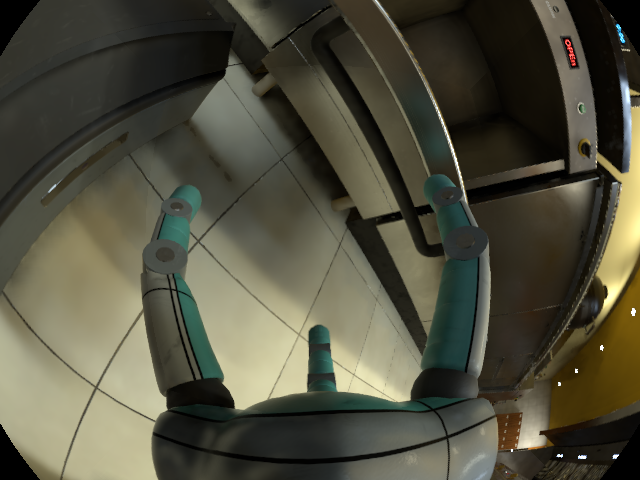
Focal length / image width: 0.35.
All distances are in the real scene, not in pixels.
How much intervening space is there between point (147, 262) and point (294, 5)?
0.60 m

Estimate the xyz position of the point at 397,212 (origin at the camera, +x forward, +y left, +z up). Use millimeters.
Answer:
(641, -234, 83)

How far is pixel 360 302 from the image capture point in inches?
30.69

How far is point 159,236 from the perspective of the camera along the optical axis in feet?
0.23

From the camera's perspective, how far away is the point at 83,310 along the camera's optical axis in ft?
0.59

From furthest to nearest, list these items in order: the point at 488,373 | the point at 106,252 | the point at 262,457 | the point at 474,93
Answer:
1. the point at 488,373
2. the point at 474,93
3. the point at 106,252
4. the point at 262,457

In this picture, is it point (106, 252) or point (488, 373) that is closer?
point (106, 252)

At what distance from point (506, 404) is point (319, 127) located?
6.30 m

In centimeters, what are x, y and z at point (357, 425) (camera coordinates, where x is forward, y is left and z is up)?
(2.1, -0.5, -2.3)

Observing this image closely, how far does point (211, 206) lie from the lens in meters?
0.40

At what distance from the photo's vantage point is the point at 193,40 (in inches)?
5.81

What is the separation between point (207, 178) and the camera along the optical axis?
398 mm

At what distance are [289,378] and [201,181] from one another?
0.49 m

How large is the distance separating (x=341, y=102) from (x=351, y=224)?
0.42 meters

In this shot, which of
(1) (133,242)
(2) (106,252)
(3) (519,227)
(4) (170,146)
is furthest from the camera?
(3) (519,227)

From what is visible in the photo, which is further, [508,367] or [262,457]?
[508,367]

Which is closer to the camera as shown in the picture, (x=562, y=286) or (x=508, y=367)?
(x=562, y=286)

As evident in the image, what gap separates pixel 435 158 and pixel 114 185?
1.428ft

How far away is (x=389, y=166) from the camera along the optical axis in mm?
185

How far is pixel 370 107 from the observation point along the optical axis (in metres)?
0.43

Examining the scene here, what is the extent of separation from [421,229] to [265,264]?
35.5 centimetres

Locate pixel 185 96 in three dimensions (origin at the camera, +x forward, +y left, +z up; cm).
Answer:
(22.3, 18.6, 19.9)

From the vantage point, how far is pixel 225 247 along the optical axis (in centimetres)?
41.2
